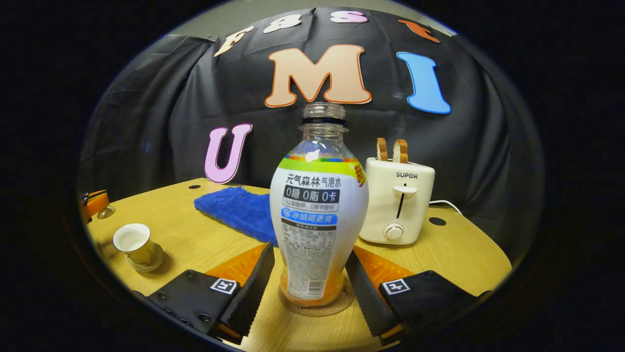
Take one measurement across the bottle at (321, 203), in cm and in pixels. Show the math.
Physical size ≈ 5.6 cm
Edges: (270, 208), (368, 199)
Size in pixels = √((368 − 270)² + (208 − 199)²) = 98 px
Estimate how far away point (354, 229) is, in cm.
8.5
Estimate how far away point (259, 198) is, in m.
0.381
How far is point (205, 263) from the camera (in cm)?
16.8
